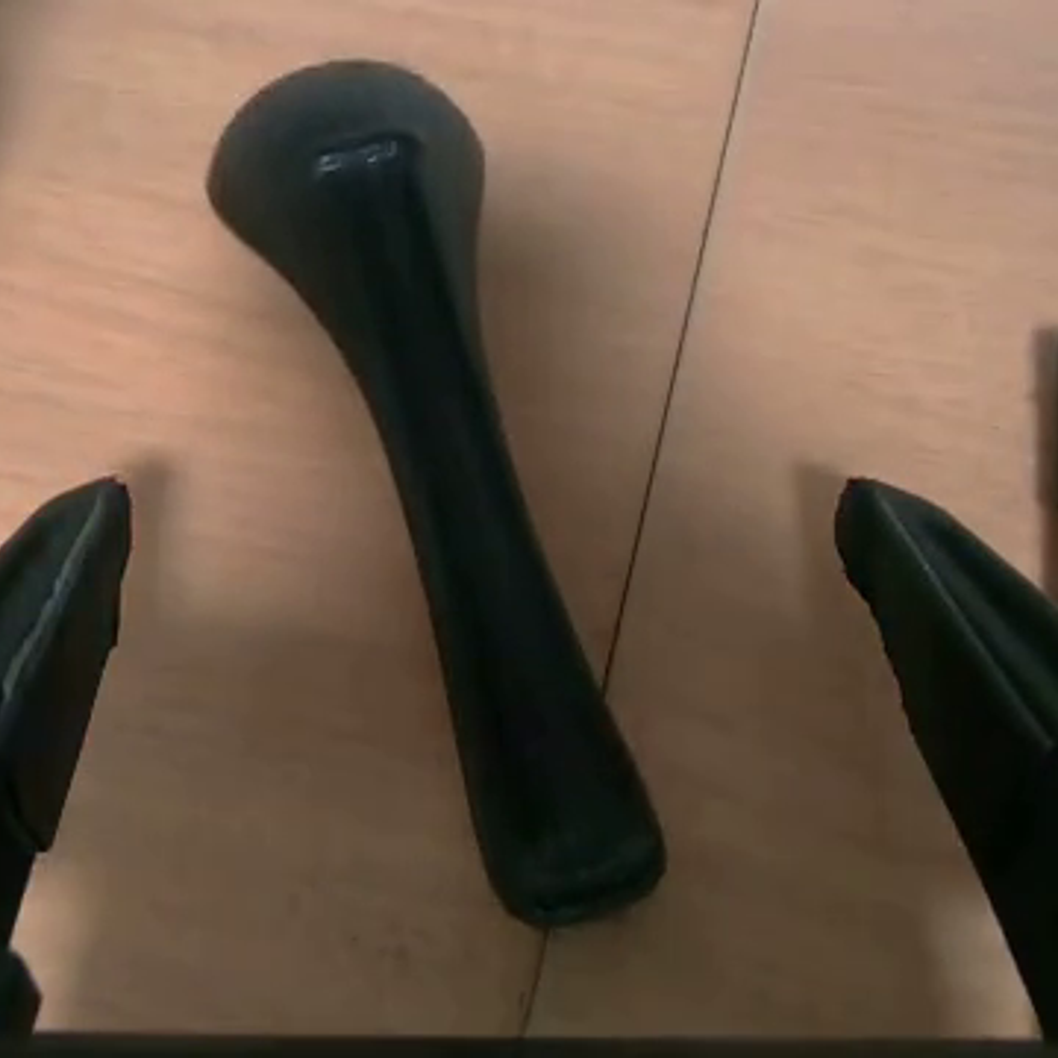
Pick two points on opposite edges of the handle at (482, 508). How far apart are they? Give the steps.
Physical size ~ 13.4 cm
Opposite edges: (304, 73), (641, 894)
Size in pixels = sqrt((641 - 304)**2 + (894 - 73)**2) = 887 px
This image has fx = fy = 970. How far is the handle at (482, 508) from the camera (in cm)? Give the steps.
Depth = focal length * physical size / size in pixels = 970 * 13.4 / 887 = 14.7 cm
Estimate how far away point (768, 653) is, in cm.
14.1
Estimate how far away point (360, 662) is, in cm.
14.3
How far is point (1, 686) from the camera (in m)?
0.086
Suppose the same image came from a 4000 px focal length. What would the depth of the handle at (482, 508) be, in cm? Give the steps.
Depth = focal length * physical size / size in pixels = 4000 * 13.4 / 887 = 60.4 cm
